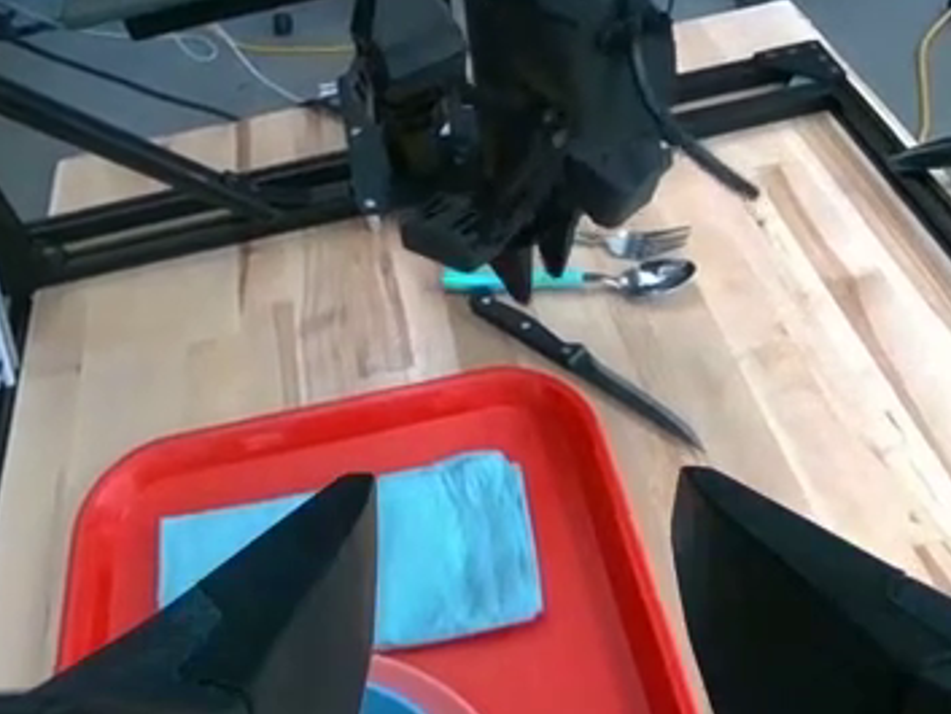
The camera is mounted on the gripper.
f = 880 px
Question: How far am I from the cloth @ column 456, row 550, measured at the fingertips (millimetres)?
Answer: around 436 mm

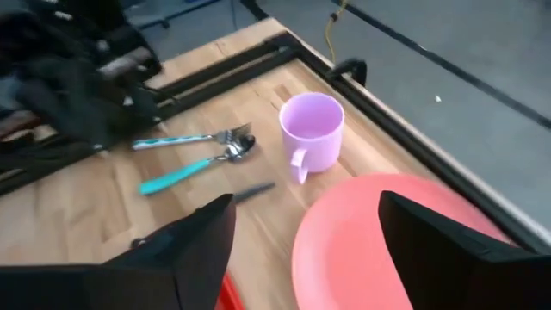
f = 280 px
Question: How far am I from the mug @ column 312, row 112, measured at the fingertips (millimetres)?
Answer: around 313 mm

